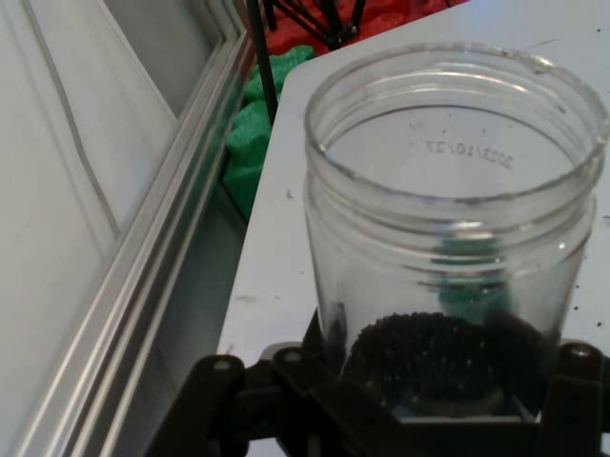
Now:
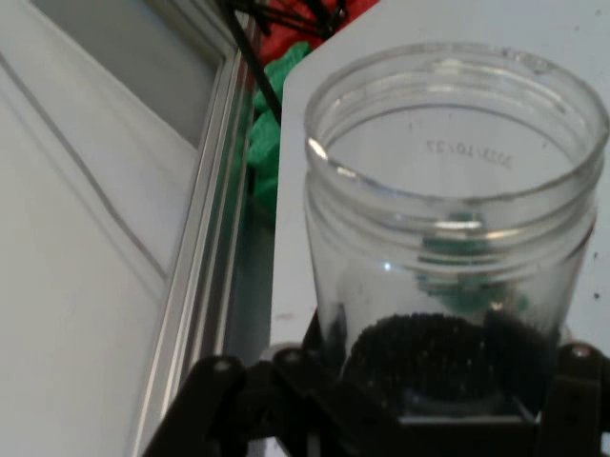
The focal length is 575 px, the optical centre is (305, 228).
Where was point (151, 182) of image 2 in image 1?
[125, 135]
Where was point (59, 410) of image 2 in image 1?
out of view
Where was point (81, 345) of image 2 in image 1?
[15, 278]
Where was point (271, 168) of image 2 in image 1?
[250, 157]
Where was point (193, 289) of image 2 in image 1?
[147, 253]
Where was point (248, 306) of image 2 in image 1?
[189, 286]
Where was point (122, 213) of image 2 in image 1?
[89, 158]
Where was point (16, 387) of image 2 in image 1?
out of view
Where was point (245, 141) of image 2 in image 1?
[228, 124]
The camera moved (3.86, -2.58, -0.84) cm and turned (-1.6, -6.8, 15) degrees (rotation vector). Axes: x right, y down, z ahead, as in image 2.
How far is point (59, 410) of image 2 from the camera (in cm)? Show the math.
Match in image 1: out of view, so can't triangulate
Depth by eye ≈ 53.7 cm
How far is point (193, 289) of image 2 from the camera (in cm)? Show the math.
Match in image 1: (147, 253)
Lens distortion: small
Without the rotation = (147, 253) rotated by (1.6, 6.8, -15) degrees = (227, 267)
Disparity in x = 227 − 193 = 34 px
Pixels from centre = 227 − 305 = -78 px
Depth = (focal length × move right − pixels from centre × move ahead) / disparity = (575 × 3.86 − (-78) × (-0.84)) / 34 = (2219.5 − 65.52) / 34 = 2153.98 / 34 = 63.4 cm
